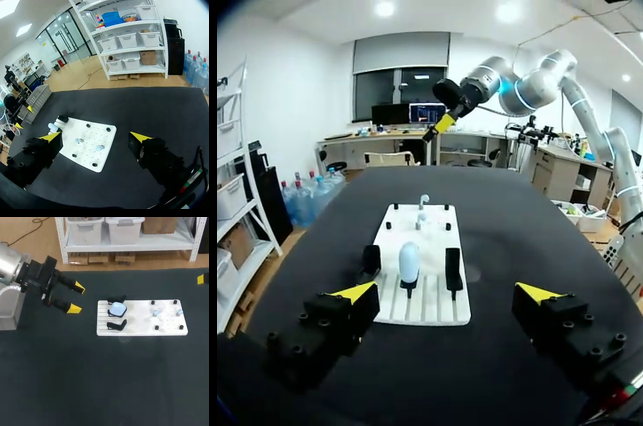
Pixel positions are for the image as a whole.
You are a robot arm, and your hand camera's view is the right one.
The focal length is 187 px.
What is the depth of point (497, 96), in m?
2.45
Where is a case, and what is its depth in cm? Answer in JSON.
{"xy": [409, 262], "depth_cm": 22.4}
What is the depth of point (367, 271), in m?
0.24
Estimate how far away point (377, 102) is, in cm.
258.0
